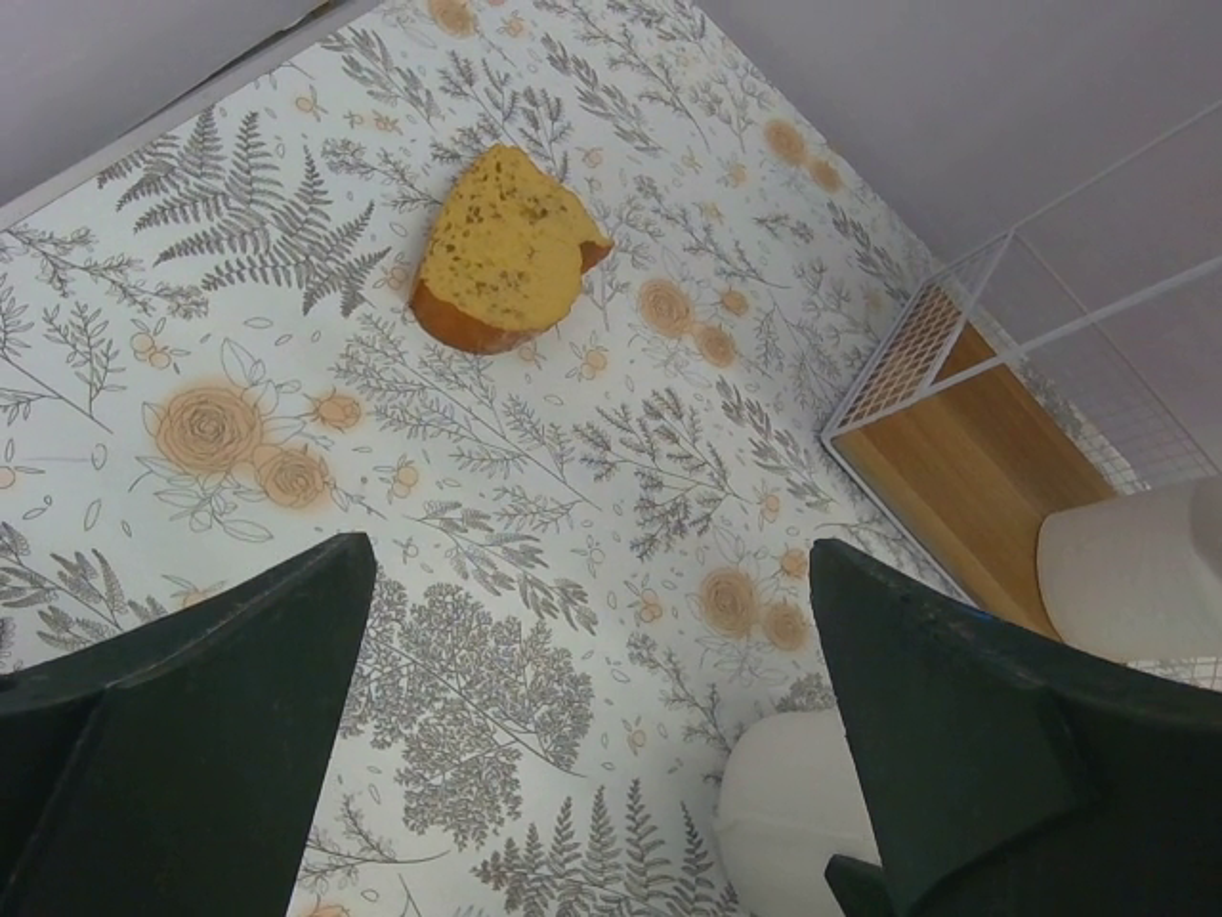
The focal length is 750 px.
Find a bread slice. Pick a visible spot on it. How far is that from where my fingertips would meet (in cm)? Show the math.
Where the fingertips would meet: at (589, 556), depth ≈ 14.9 cm
Bread slice: at (503, 249), depth ≈ 39.4 cm
Forward = object depth − fingertip depth = 39.4 − 14.9 = 24.5 cm
Right of the fingertips ≈ -4.8 cm
Down from the fingertips ≈ -13.2 cm
Distance = √(forward² + right² + down²) = √(24.5² + (-4.8)² + (-13.2)²) = 28.2 cm
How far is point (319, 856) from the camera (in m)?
0.303
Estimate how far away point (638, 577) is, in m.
0.402
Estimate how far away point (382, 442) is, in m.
0.363
